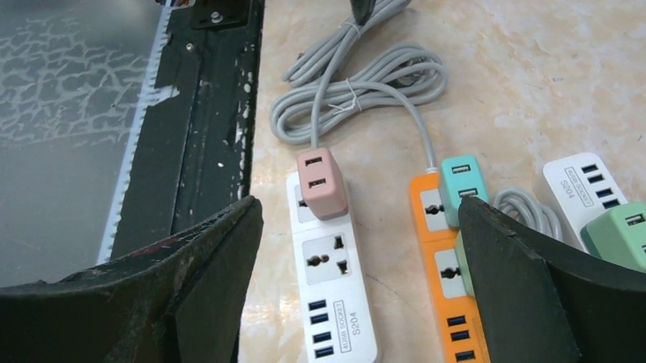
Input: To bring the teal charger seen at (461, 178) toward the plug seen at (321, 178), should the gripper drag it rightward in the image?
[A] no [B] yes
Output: [A] no
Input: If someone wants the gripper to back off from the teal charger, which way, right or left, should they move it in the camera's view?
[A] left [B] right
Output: [A] left
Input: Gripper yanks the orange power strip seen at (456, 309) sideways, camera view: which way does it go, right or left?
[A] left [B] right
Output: [A] left
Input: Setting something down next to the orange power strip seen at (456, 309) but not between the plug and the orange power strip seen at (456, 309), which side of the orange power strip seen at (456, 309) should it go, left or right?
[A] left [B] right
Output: [B] right
